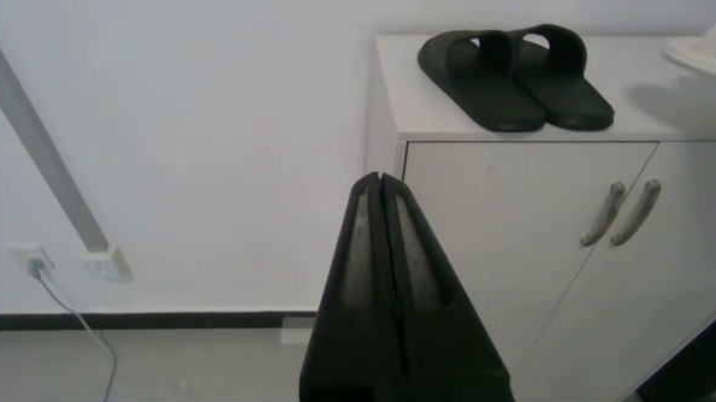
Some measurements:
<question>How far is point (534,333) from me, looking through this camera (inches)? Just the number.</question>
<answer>20.7</answer>
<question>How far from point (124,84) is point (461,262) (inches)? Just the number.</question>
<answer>19.2</answer>
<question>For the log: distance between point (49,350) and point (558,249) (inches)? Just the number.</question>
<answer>39.1</answer>
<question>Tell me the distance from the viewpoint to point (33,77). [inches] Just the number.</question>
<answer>19.9</answer>
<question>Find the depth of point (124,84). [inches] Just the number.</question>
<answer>20.4</answer>
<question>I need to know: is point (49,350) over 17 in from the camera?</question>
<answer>yep</answer>
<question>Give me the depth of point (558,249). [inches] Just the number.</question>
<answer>16.3</answer>
